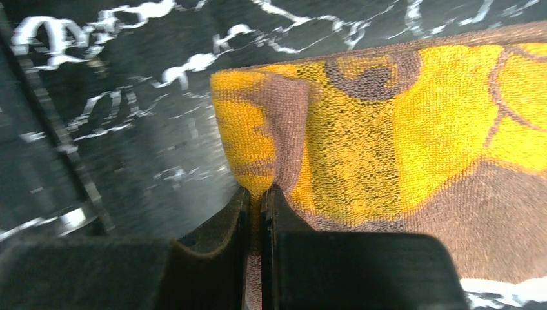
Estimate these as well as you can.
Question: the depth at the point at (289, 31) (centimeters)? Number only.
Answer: 14.4

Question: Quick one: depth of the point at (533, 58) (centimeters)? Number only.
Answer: 13.4

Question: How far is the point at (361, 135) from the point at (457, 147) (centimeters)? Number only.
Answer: 5.1

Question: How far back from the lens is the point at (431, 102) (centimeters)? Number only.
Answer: 13.8

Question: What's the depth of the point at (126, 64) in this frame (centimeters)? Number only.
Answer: 14.9

